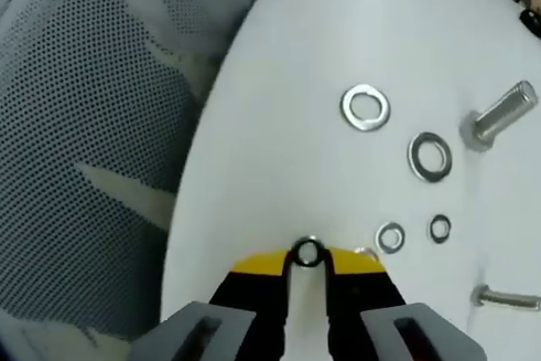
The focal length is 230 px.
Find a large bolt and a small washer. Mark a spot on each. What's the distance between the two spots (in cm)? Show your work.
Large bolt: at (480, 129), depth ~ 13.0 cm
Small washer: at (372, 124), depth ~ 15.1 cm
Gap in the image plane ~ 8.1 cm
Depth gap = 15.1 - 13.0 = 2.1 cm
Distance = sqrt(gap in the image plane**2 + depth gap**2) = sqrt(8.1**2 + 2.1**2) = 8.4 cm
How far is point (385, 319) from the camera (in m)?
0.052
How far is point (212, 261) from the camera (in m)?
0.122
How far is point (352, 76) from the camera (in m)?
0.166
